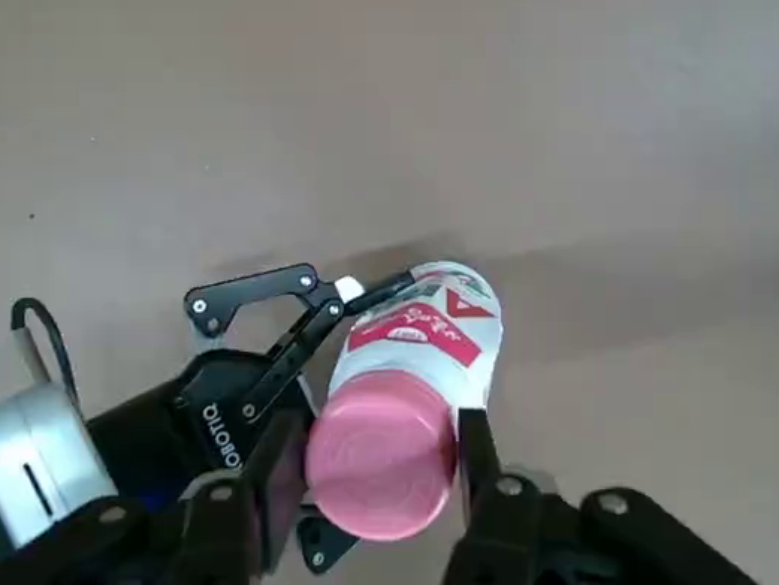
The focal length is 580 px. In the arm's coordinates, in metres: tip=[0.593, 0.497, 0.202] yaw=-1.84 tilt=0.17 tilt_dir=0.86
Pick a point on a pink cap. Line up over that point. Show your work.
Pink cap: at (382, 455)
Spot straight below the gripper: (384, 431)
Offset right in the picture ≈ 0.002 m
Offset up in the picture ≈ 0.000 m
Picture right, in the arm's axes = (cos(yaw), sin(yaw)) = (cos(-1.84), sin(-1.84)) = (-0.266, -0.964)
Picture up, in the arm's axes = (-sin(yaw), cos(yaw)) = (0.964, -0.266)
Move = offset right * picture right + offset up * picture up = 0.002 * (-0.266, -0.964) + 0.000 * (0.964, -0.266) = (-0.001, -0.002) m
New position = tip + move = (0.593, 0.497) + (-0.001, -0.002) = (0.592, 0.495) m
Length of the move = sqrt((-0.001)^2 + (-0.002)^2) = 0.002 m
Lined up before moving (within 0.02 m)? 0.002 < 0.02, so yes
